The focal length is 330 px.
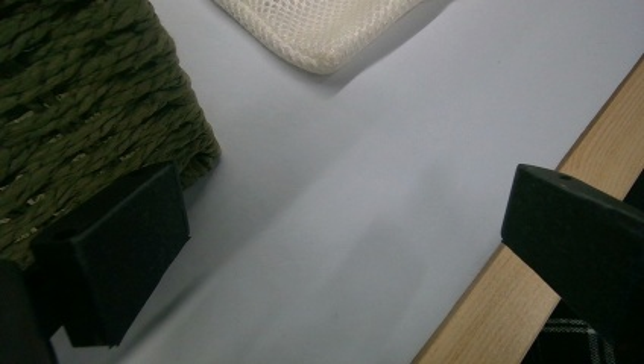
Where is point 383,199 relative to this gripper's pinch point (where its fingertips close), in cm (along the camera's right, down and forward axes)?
(1.5, 0.5, 2.1)

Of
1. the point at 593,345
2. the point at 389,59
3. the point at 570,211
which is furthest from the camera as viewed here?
the point at 389,59

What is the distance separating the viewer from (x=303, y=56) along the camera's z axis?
0.506ft

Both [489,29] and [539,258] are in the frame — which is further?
[489,29]

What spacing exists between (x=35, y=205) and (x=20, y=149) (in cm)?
1.8

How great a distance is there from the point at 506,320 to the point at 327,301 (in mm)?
66

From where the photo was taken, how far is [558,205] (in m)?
0.07

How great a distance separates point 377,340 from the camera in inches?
4.40

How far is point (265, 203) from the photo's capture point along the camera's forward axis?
0.428ft

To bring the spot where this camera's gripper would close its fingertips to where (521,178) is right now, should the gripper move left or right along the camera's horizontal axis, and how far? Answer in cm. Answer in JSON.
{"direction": "right", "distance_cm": 4.0}

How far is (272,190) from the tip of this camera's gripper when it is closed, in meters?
0.04

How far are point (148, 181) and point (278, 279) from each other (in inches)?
2.41

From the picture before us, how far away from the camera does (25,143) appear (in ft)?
0.25

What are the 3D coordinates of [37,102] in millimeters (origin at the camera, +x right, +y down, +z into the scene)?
(-63, -18, 73)

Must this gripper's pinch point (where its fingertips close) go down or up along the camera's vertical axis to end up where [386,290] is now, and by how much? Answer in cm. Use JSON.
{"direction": "down", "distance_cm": 3.7}

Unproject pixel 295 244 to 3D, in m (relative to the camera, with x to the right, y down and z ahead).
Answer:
(-0.010, 0.024, 0.124)

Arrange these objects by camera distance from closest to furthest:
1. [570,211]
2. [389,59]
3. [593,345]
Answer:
[570,211]
[593,345]
[389,59]

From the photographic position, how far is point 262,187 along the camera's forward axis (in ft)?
0.44

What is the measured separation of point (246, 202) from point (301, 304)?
44mm

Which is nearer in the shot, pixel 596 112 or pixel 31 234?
pixel 31 234

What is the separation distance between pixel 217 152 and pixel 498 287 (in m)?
0.12

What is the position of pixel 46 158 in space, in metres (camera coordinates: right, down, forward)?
(-0.069, -0.006, 0.082)

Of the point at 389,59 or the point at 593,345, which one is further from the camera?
the point at 389,59

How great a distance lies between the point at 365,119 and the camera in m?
0.15

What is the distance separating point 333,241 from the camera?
0.12 m

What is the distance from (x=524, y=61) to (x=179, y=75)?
164 millimetres

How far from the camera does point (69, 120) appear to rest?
0.08 meters
